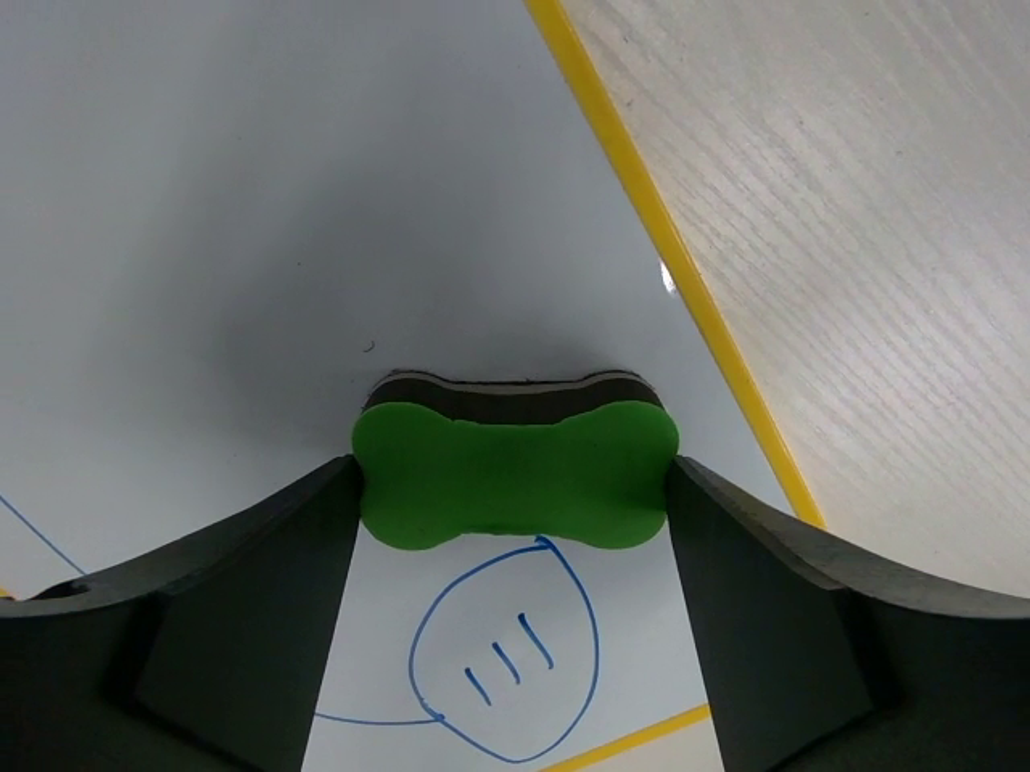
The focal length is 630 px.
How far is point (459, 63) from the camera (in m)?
0.122
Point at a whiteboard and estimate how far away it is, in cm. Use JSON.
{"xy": [269, 208], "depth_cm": 13.3}
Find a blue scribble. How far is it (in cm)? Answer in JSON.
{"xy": [523, 620], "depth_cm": 18.9}
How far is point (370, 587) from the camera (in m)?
0.182
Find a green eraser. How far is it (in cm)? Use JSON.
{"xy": [556, 459], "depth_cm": 14.2}
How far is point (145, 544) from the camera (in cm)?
17.3
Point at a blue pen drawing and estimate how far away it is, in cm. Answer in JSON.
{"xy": [473, 724], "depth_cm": 21.0}
